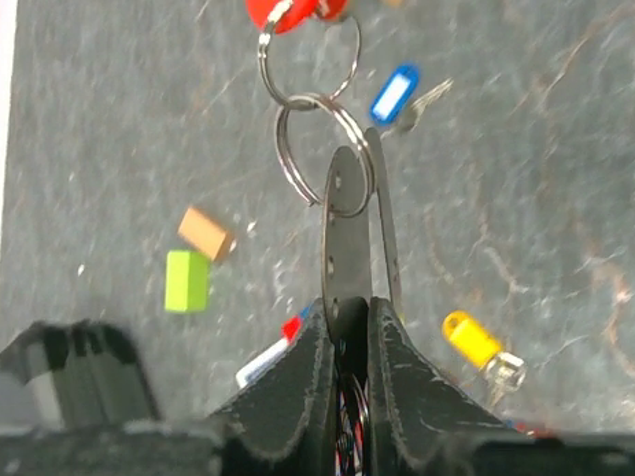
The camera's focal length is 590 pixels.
### Please identify which of the spot at (150, 206) and the blue key seen at (395, 93) is nearest the camera.
blue key seen at (395, 93)

### What depth would a depth sensor at the camera report for the yellow key seen at (475, 340), in cm? Number only.
38.5

### Is the spot at (535, 358) nearer to the point the photo was taken from than the spot at (349, 306)? Return a boolean.
False

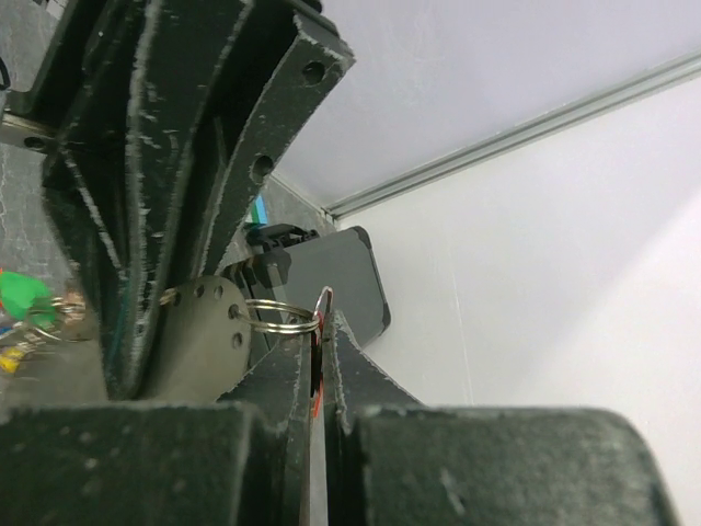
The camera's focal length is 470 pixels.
### Please identify which of the spot at (688, 459) and the spot at (283, 186) is nearest the camera.
spot at (688, 459)

### What depth would a depth sensor at the camera report for the spot at (197, 96), in cm? Number only.
12.3

### Is the spot at (1, 380) nearer to the point the photo was taken from than the spot at (367, 351)? Return a boolean.
True

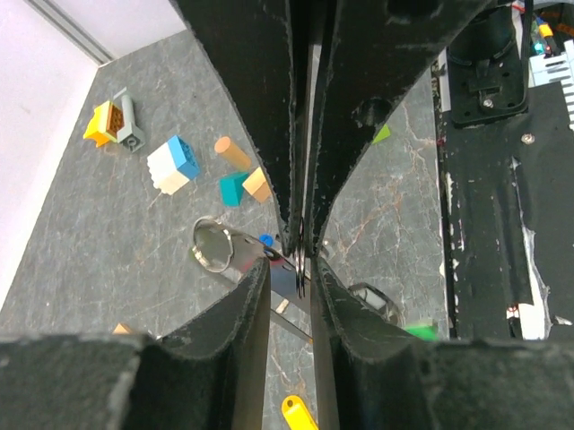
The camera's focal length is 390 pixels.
### Please identify which of the spot at (426, 193) and the spot at (72, 282) is nearest the camera.
spot at (426, 193)

### What depth would a depth sensor at the camera report for the spot at (232, 167), in cm? Number only.
53.3

### Is the spot at (323, 81) nearer to the point the photo was taken from than the spot at (12, 62)? Return a boolean.
True

